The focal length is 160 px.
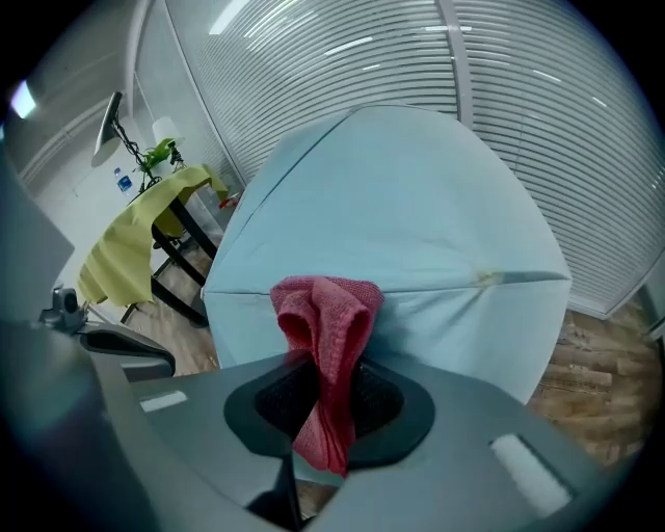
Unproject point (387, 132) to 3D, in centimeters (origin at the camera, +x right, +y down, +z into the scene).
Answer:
(5.6, -13.9, 12.8)

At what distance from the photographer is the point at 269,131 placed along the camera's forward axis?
0.550m

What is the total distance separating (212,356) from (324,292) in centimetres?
103.1

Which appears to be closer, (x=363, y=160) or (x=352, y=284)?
(x=352, y=284)

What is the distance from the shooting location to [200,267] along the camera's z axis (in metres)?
1.447

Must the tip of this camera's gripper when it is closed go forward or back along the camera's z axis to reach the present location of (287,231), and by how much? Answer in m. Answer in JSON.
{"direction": "forward", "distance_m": 0.045}

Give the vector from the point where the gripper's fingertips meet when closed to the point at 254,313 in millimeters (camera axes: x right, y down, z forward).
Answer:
(-77, -4, 47)

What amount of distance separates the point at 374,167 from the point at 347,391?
6.62 inches

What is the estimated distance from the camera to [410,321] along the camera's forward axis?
0.083m

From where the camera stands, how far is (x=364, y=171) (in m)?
0.125

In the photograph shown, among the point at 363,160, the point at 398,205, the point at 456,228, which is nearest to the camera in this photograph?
the point at 456,228

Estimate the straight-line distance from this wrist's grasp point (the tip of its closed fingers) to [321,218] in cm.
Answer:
9.9

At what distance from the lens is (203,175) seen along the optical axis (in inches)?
21.42

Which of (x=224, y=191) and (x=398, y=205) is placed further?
(x=224, y=191)

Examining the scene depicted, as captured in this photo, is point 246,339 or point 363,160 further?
point 246,339

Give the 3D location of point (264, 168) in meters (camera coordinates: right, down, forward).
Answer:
(-0.135, -0.194, 0.265)

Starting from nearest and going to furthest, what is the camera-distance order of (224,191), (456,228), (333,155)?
(456,228)
(333,155)
(224,191)

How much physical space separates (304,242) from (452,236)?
111 mm

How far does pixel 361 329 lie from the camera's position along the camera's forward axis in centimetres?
8.1

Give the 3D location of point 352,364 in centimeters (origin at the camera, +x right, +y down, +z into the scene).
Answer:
(1.1, 5.4, 7.8)

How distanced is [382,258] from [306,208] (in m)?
0.092

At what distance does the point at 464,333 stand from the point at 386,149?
159 millimetres

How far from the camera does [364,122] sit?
143mm

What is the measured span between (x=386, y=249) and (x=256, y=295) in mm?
135

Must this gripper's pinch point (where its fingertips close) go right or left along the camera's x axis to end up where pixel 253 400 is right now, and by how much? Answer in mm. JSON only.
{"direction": "left", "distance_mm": 22}

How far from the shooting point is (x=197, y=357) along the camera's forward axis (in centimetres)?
70.5

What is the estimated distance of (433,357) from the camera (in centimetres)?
7.4
